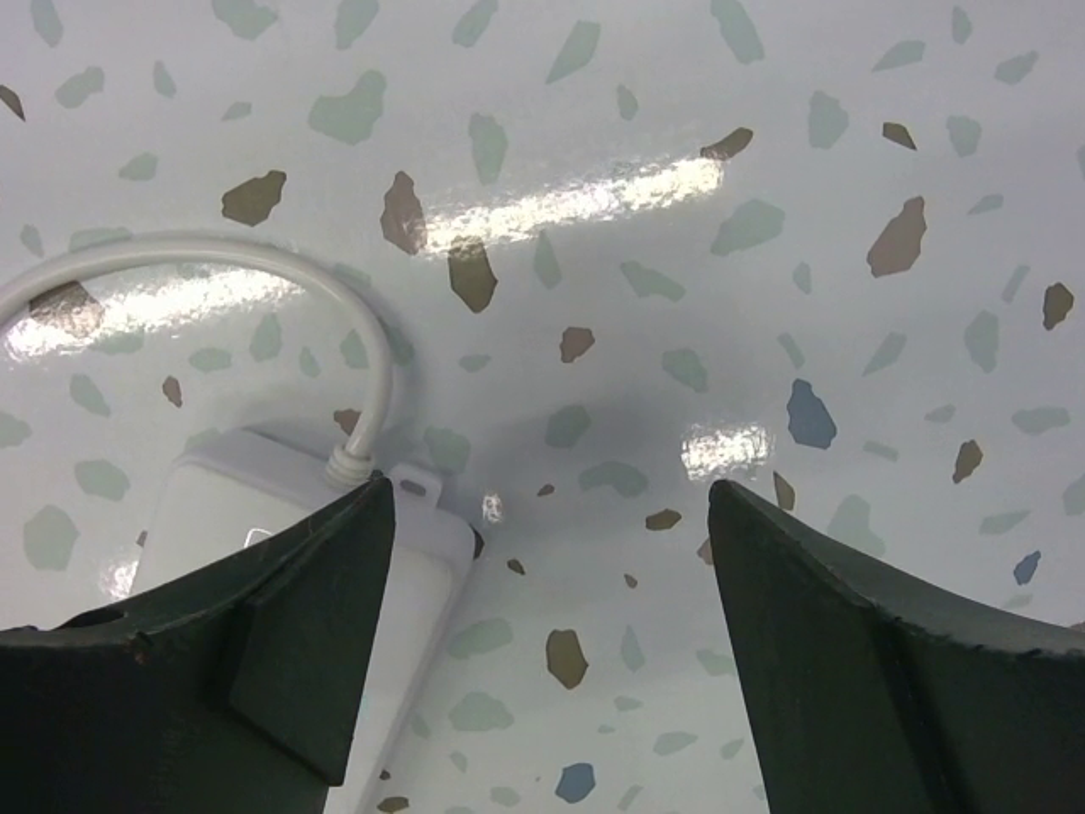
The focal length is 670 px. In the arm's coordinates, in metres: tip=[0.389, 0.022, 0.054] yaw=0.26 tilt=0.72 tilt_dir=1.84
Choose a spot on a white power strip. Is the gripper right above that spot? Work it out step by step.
White power strip: pixel (243, 487)
Going straight down, the gripper lands at: (552, 456)
Offset right in the image: about -0.075 m
Offset up in the image: about -0.001 m
Image right, in the arm's axes = (cos(yaw), sin(yaw)) = (cos(0.26), sin(0.26)) = (0.966, 0.257)
Image up, in the arm's axes = (-sin(yaw), cos(yaw)) = (-0.257, 0.966)
Move = offset right * image right + offset up * image up = -0.075 * (0.966, 0.257) + (-0.001) * (-0.257, 0.966) = (-0.072, -0.020) m
New position = tip + move = (0.389, 0.022) + (-0.072, -0.020) = (0.317, 0.002) m
Distance to move = sqrt((-0.072)^2 + (-0.020)^2) = 0.075 m
Lined up (within 0.02 m)? 0.075 >= 0.02, so no
